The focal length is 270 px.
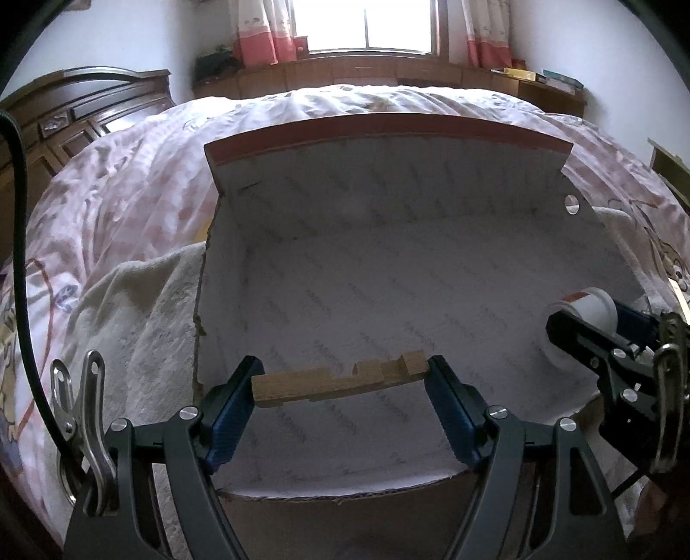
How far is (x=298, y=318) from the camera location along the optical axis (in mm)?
159

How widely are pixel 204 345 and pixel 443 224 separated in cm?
18.6

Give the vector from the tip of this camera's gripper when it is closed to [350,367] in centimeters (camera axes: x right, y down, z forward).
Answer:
(0.3, 0.8, 1.1)

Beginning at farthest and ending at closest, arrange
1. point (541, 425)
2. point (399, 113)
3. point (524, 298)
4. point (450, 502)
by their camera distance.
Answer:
point (524, 298) → point (399, 113) → point (450, 502) → point (541, 425)

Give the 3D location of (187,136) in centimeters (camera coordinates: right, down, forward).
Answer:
(-33.1, -32.2, 41.7)

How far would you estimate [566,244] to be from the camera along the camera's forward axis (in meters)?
0.175

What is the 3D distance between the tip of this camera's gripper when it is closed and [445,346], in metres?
0.060

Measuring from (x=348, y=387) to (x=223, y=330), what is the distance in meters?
0.075

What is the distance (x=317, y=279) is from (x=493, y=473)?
149 mm

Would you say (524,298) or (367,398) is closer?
(367,398)

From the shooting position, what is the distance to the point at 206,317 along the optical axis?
0.373 feet

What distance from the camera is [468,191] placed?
0.177 metres

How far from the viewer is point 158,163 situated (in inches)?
14.49

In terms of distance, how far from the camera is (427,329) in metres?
0.151

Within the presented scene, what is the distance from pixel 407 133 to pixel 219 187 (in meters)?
0.117

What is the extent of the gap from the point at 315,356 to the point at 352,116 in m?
0.136

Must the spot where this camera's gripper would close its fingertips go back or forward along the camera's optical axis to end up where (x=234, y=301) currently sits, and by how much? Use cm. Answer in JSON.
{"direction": "forward", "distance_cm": 2.4}

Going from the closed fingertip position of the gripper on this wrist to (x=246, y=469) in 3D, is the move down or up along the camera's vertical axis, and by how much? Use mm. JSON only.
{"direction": "down", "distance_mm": 59}

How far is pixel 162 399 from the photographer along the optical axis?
0.129 m

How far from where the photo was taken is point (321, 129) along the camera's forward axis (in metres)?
0.125

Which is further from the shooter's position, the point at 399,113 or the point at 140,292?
the point at 140,292

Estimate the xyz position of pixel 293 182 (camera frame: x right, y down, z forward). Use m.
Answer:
(-0.031, -0.065, 0.149)

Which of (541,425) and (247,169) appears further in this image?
(247,169)

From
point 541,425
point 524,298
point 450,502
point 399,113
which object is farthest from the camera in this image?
point 524,298

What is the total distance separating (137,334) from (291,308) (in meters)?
0.130

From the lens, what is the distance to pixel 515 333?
0.144 m

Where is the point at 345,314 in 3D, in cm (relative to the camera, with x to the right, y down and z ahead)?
(0.0, 1.5, 16.0)
